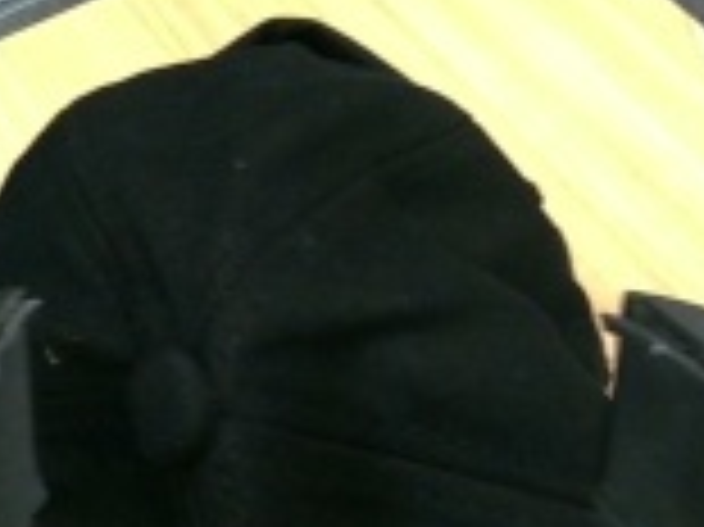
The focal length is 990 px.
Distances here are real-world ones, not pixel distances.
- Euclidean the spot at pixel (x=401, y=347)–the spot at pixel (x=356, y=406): 1.3 centimeters
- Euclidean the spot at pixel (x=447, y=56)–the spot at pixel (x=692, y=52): 13.2 centimeters
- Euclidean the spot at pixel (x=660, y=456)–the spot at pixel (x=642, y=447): 0.3 centimeters
